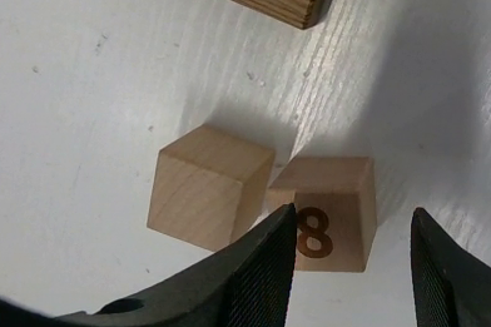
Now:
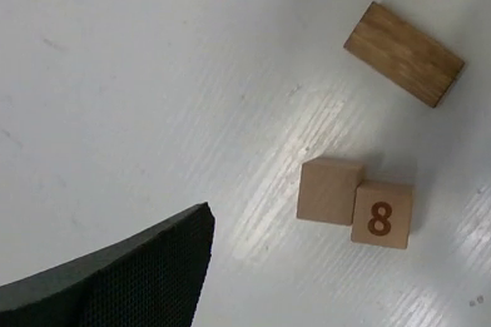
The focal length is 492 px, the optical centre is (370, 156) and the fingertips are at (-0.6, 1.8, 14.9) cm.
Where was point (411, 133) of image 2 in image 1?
[292, 72]
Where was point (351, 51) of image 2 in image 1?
out of view
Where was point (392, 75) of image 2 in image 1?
out of view
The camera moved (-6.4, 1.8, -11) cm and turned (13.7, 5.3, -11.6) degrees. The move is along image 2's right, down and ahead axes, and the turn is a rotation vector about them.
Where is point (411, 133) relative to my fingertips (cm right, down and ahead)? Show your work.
In image 1: (292, 72)
Lens distortion: small
Without the rotation = (292, 72) rotated by (-13.7, -5.3, 11.6) degrees = (253, 171)
Shift in x = 253 - 411 = -158 px
Pixels from centre = 253 - 370 = -117 px
Depth = (focal length × move right - pixels from centre × move ahead) / shift = (492 × (-6.4) - (-117) × (-11)) / (-158) = (-3148.8 - 1287) / (-158) = -4435.8 / (-158) = 28.1 cm
Right of the camera = (x - centre x) × depth / focal length = (411 - 370) × 28.1 / 492 = 2.3 cm
Down from the camera = (y - centre y) × depth / focal length = (133 - 156) × 28.1 / 492 = -1.3 cm
From the fingertips = (right, down, depth) - fingertips = (2.3, -1.3, 28.1) - (-0.6, 1.8, 14.9) = (2.9, -3.1, 13.2) cm
Would the fingertips close on that exact spot? no
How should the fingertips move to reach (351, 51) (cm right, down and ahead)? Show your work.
In image 1: out of view, so can't triangulate
Depth by eye ≈ 26.4 cm
Right of the camera = (x - centre x) × depth / focal length = (351 - 370) × 26.4 / 492 = -1.0 cm
Down from the camera = (y - centre y) × depth / focal length = (51 - 156) × 26.4 / 492 = -5.6 cm
From the fingertips = (right, down, depth) - fingertips = (-1.0, -5.6, 26.4) - (-0.6, 1.8, 14.9) = (-0.4, -7.4, 11.5) cm
Would the fingertips close on that exact spot? no
